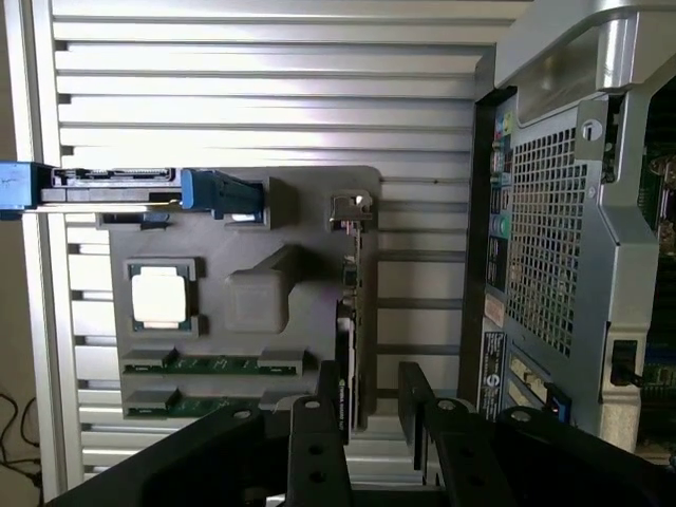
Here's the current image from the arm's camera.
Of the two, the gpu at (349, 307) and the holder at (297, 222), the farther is the holder.
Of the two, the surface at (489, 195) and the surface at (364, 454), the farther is the surface at (364, 454).
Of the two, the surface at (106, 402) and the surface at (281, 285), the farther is the surface at (106, 402).
